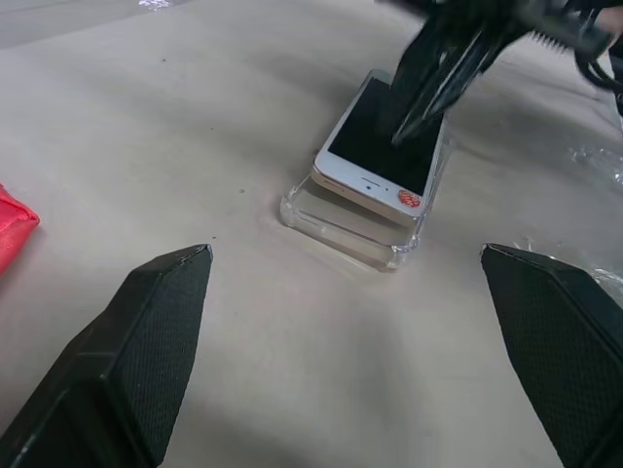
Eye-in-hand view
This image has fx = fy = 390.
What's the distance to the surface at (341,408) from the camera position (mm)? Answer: The surface at (341,408) sits about 110 millimetres away.
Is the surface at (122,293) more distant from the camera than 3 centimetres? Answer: Yes.
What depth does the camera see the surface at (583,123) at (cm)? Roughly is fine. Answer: 30 centimetres or so.
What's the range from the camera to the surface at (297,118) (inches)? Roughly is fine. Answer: It's roughly 8 inches from the lens.
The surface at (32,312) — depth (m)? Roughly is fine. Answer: Maybe 0.11 metres.
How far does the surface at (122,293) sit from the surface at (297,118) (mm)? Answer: Around 161 millimetres.
